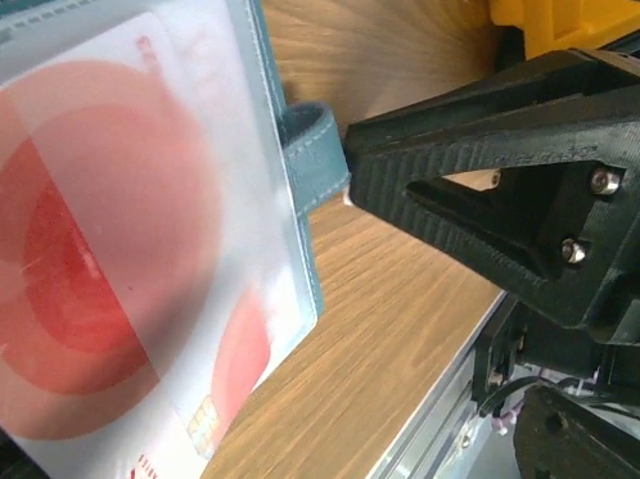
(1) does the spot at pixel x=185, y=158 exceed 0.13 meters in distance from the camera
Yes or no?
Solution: no
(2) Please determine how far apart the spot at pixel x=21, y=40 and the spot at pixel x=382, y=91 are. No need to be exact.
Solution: Looks like 13 centimeters.
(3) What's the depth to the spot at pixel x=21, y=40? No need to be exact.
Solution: Looks like 6 centimeters.
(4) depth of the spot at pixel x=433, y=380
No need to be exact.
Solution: Somewhere near 29 centimeters.
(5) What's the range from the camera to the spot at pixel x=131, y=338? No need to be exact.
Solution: Estimated at 8 centimeters.
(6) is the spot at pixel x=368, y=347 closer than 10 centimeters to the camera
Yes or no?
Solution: no
